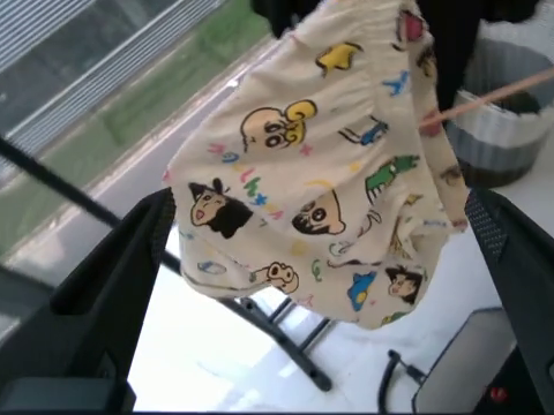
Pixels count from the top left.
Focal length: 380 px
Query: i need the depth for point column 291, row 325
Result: About 139cm
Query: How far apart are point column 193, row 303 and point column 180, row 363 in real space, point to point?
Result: About 23cm
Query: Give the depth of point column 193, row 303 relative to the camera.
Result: About 155cm
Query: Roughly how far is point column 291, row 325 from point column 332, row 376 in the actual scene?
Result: About 24cm
